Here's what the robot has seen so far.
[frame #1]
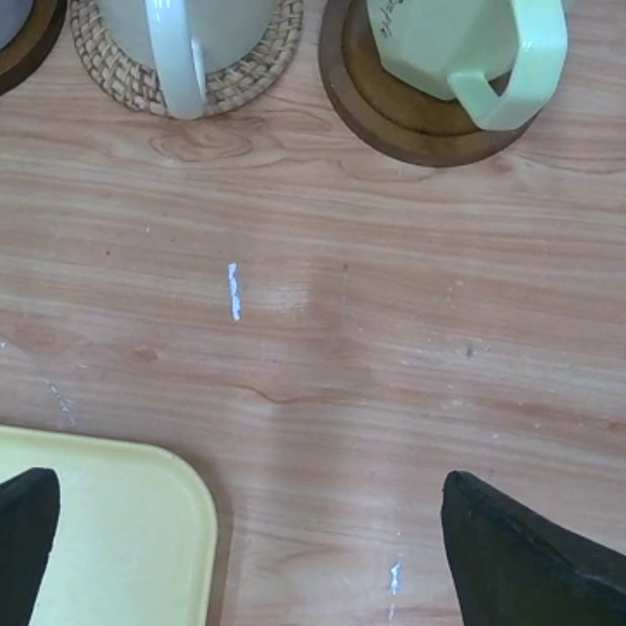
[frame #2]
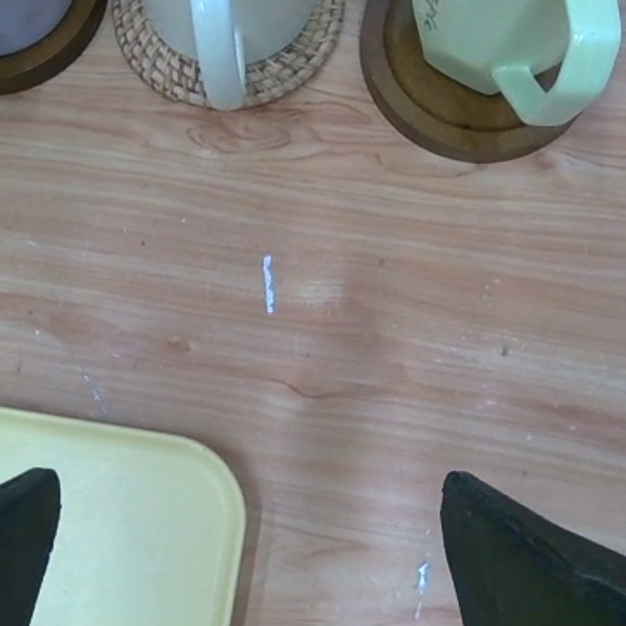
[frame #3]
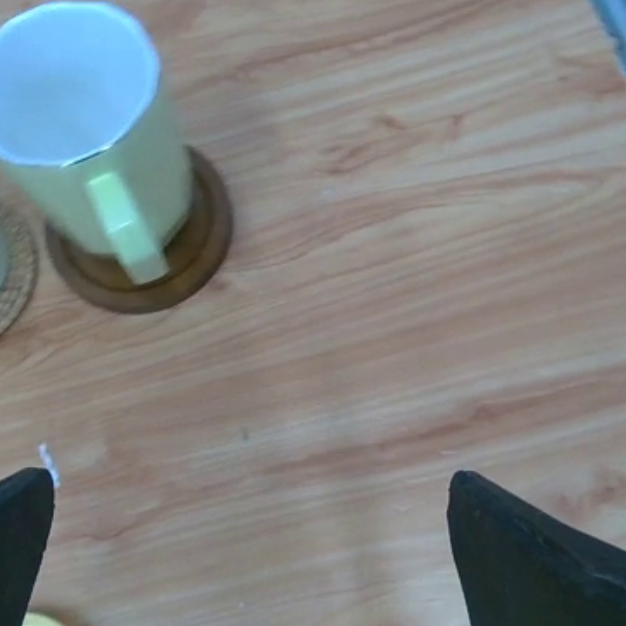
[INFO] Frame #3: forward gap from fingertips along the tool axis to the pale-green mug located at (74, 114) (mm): 221
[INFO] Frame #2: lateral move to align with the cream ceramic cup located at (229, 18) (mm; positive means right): -9
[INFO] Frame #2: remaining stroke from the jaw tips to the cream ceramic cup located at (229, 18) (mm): 161
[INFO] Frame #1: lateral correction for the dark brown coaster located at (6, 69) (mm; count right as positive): -114
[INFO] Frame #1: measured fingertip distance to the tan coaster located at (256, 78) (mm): 227
